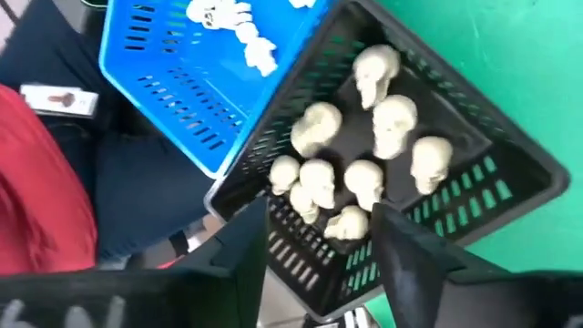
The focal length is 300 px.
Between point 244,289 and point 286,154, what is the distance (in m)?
0.149

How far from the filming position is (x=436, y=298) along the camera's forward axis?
0.064m

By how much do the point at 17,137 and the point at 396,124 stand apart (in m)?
0.551

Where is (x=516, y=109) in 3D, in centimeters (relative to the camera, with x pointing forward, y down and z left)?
(15.8, -3.0, -12.1)

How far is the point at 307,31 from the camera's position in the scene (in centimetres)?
13.5

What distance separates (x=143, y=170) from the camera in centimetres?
52.3

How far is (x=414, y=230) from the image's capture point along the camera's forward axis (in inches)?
3.12

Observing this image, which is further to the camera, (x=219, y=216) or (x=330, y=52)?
(x=219, y=216)

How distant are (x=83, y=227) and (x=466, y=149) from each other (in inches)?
23.03

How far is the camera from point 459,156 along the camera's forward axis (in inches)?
6.71

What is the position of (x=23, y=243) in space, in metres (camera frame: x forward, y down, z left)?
(0.449, 0.120, 0.412)

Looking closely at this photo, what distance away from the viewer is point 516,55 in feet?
0.500

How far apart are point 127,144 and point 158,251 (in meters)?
0.272

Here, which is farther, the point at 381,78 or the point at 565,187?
the point at 381,78

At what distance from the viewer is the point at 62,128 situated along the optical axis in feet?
1.608

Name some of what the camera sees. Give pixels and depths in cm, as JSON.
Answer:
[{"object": "blue basket", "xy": [173, 82], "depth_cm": 21.7}]

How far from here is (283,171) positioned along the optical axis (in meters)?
0.206

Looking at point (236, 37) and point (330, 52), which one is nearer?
point (330, 52)
